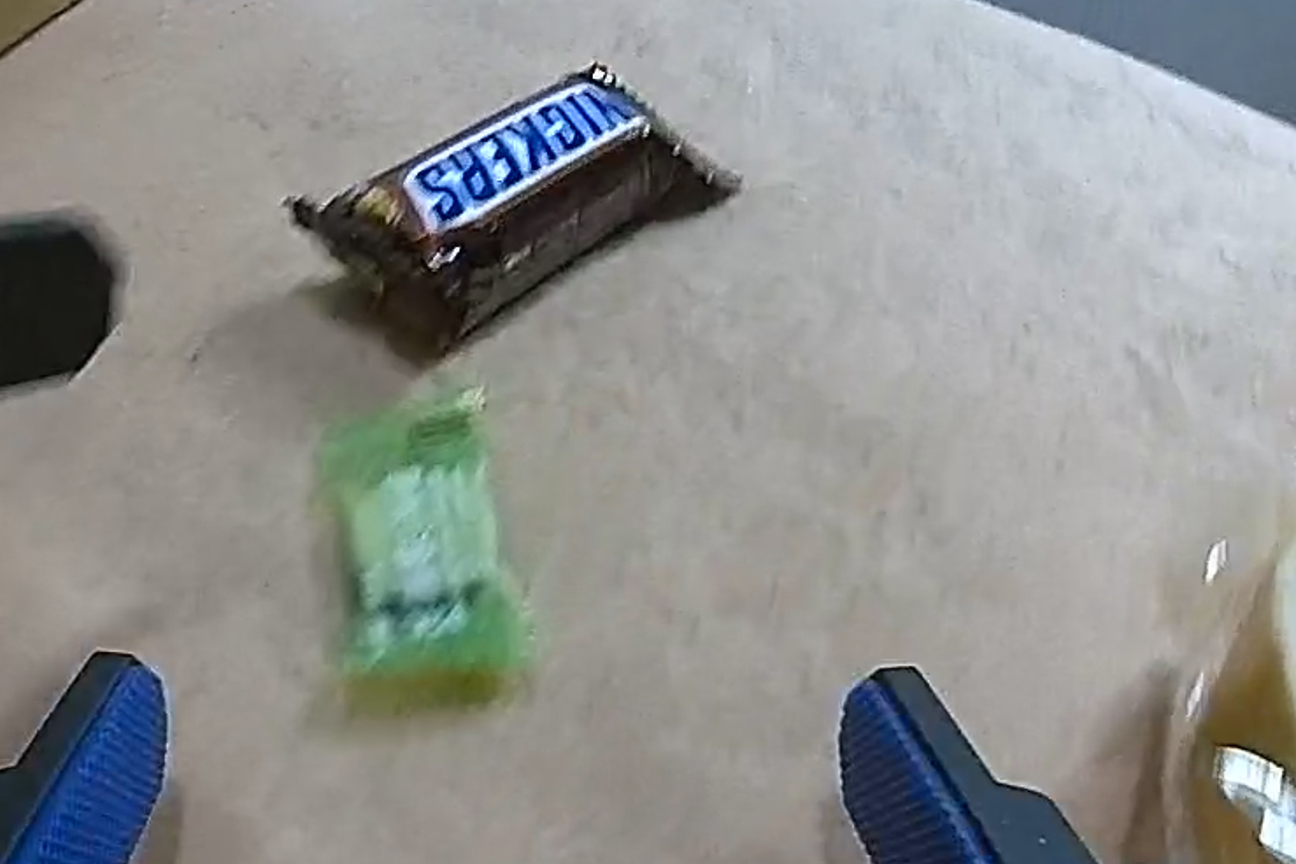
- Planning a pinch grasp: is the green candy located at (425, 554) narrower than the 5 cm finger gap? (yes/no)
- Yes
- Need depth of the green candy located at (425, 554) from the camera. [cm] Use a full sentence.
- Looking through the camera, the green candy located at (425, 554) is about 15.1 cm away.
